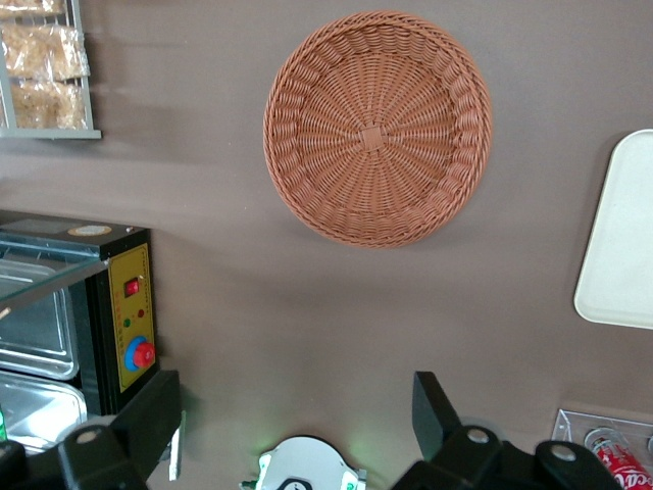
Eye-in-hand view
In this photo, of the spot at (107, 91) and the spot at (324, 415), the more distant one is the spot at (324, 415).
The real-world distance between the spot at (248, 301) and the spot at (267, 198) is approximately 18 centimetres.
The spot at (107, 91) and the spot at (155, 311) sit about 38 centimetres from each other.
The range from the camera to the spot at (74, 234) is 60 centimetres.
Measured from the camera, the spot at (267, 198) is 62 centimetres away.
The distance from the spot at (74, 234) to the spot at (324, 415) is 51 centimetres.
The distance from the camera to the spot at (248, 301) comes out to 67 centimetres.
